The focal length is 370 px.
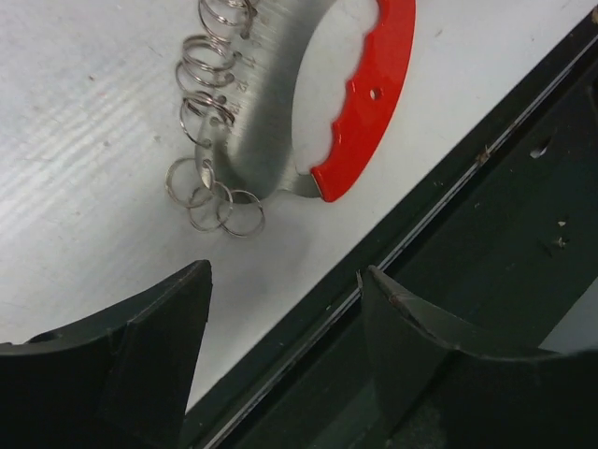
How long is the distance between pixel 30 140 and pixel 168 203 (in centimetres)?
5.8

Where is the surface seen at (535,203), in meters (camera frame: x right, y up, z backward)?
(0.160, 0.017, -0.244)

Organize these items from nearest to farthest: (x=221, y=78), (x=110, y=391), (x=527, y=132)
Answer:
1. (x=110, y=391)
2. (x=221, y=78)
3. (x=527, y=132)

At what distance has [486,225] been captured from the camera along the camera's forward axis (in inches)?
9.18

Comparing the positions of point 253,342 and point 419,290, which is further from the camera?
point 419,290

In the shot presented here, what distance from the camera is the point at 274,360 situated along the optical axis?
0.197 meters

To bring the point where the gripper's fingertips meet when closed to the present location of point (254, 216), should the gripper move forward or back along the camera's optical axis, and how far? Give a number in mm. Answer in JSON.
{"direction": "forward", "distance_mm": 31}

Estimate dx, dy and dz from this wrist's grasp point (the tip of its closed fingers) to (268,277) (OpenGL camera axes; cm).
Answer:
(-1.0, -0.8, -3.9)

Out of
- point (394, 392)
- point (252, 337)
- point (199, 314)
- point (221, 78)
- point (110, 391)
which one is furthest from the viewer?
point (252, 337)

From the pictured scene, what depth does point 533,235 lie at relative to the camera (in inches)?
9.75

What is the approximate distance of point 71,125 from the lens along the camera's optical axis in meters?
0.148

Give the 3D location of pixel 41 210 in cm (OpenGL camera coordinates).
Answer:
(-10.5, 0.8, -15.0)

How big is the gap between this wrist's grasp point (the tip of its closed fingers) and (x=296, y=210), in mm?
47

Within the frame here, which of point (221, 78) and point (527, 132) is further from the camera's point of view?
point (527, 132)

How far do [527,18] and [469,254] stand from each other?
0.145 metres

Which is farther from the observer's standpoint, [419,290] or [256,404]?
[419,290]

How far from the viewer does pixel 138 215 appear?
0.163 metres

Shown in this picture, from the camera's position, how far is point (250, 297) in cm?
18.7

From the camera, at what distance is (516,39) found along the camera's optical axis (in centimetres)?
21.6

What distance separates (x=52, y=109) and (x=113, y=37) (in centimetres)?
3.8

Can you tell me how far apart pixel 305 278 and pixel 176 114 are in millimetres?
102

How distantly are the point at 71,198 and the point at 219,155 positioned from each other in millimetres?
65

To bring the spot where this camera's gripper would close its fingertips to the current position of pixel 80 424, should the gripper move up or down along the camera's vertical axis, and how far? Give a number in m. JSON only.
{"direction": "down", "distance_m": 0.018}

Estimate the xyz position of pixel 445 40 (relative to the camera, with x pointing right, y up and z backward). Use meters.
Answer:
(0.081, 0.103, -0.200)

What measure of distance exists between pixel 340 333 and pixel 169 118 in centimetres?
14.3

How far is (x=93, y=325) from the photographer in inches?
3.23

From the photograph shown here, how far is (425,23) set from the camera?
7.64 inches
